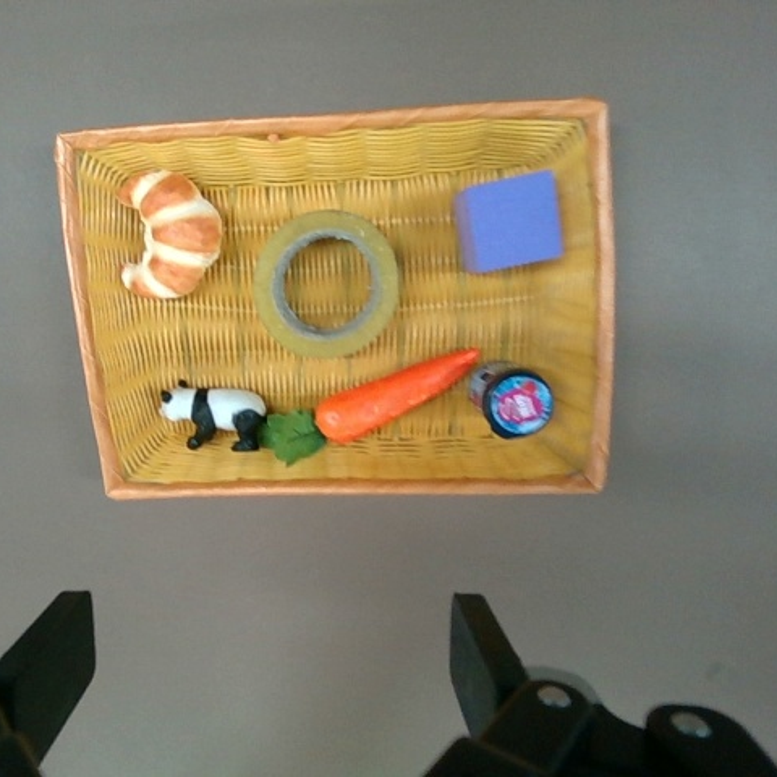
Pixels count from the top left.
<question>how much left or right till im lined up with the basket at (394,169)
A rough figure will do.</question>
<answer>right 7 centimetres</answer>
<question>Which way and how far, on each of its three axes, should the hand travel to reach the tape at (303,339)? A rough figure will do.</question>
<answer>right 0 centimetres, up 8 centimetres, forward 33 centimetres</answer>
<question>The basket at (394,169) — how far ahead of the fingertips along the approach axis? A rough figure will do.</question>
<answer>34 centimetres</answer>
<question>Which one, up or down in the camera frame, makes the tool point straight at the basket at (394,169)?</question>
<answer>up</answer>
